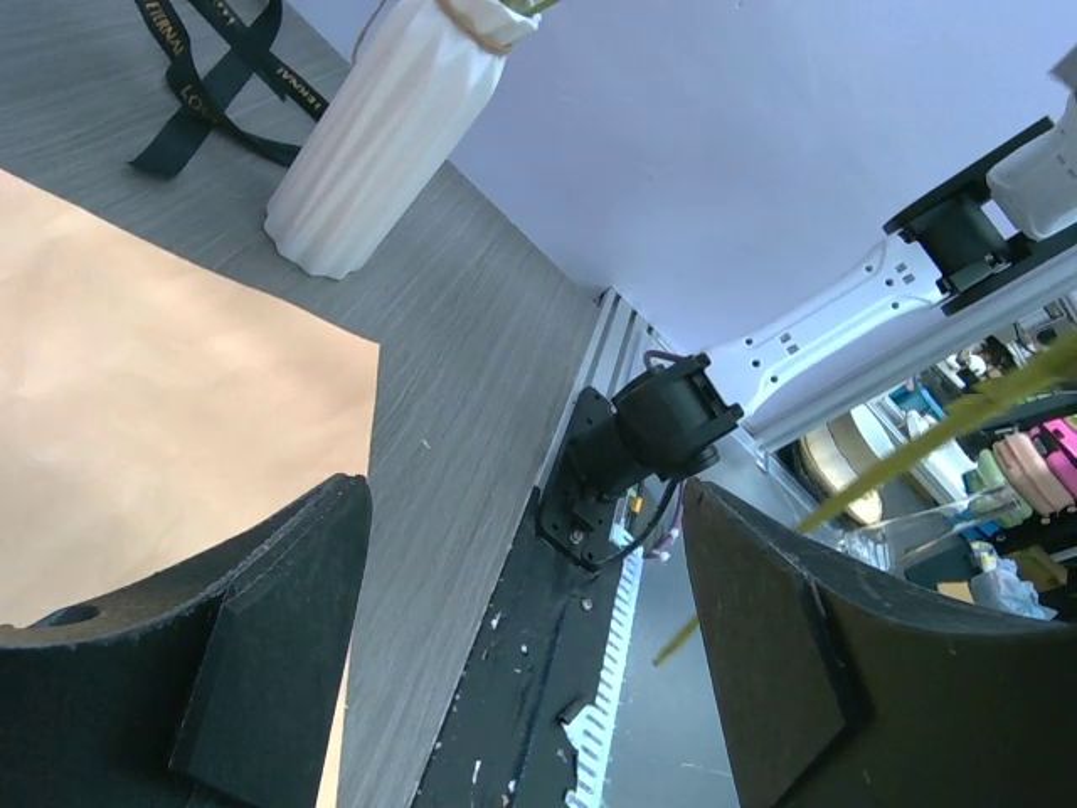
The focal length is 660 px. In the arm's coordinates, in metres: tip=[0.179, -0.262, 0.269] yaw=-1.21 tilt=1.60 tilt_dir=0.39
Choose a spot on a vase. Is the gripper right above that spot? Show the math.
Vase: at (424, 79)
Going straight down, the gripper lands at: (180, 741)
Error right in the image ~ -0.026 m (as if seen from straight overhead; perspective puts the point's pixel right of the landing spot)
Error up in the image ~ 0.319 m
Image right, in the arm's axes = (cos(yaw), sin(yaw)) = (cos(-1.21), sin(-1.21)) = (0.353, -0.936)
Image up, in the arm's axes = (-sin(yaw), cos(yaw)) = (0.936, 0.353)
Move = error right * image right + error up * image up = -0.026 * (0.353, -0.936) + 0.319 * (0.936, 0.353) = (0.289, 0.137) m
Goal = tip + move = (0.179, -0.262) + (0.289, 0.137) = (0.468, -0.125) m
Length of the move = sqrt(0.289**2 + 0.137**2) = 0.320 m
Lined up (within 0.02 m)? 0.320 >= 0.02, so no
